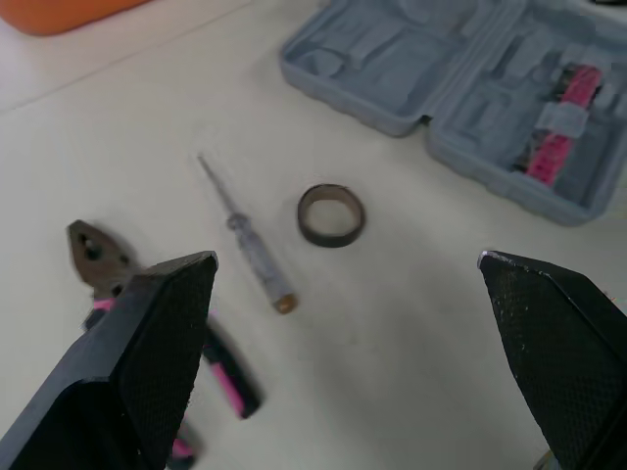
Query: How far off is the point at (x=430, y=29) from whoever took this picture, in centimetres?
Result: 32.5 cm.
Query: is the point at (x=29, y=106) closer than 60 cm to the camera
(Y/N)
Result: Y.
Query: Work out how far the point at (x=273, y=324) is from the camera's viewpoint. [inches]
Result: 8.6 in.
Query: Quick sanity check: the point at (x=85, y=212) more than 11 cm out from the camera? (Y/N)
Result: Y.
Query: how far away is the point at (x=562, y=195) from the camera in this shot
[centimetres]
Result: 25.0 cm.
